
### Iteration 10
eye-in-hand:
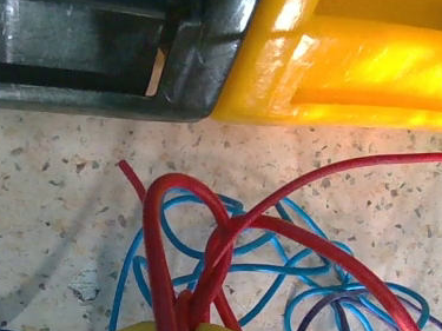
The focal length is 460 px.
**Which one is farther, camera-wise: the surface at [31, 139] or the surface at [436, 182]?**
the surface at [436, 182]

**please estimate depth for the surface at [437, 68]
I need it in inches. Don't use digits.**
five inches

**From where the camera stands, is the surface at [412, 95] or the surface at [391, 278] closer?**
the surface at [412, 95]


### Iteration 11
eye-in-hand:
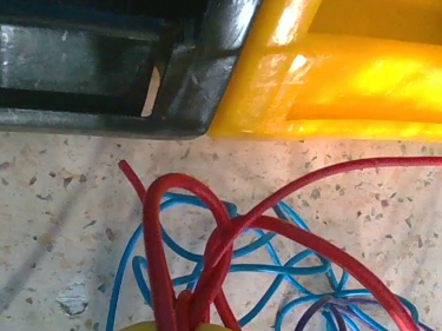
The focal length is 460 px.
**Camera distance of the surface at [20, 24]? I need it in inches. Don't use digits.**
three inches

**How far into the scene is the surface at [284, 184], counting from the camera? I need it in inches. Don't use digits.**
six inches

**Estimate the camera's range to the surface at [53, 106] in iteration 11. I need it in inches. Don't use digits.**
three inches


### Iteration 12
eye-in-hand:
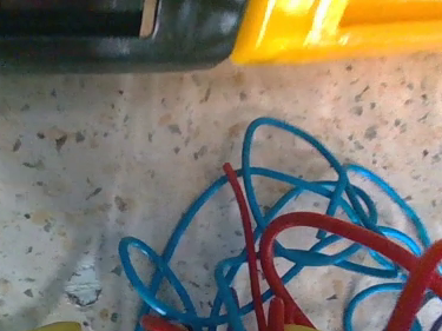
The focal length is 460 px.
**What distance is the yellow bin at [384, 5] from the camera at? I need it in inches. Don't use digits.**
three inches

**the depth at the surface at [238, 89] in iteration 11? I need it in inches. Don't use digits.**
four inches

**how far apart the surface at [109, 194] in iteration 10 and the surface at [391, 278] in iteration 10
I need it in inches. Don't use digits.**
four inches

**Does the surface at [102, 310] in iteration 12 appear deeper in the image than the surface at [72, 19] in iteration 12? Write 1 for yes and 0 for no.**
1

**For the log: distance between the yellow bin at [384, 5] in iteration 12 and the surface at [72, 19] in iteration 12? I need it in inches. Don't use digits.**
two inches

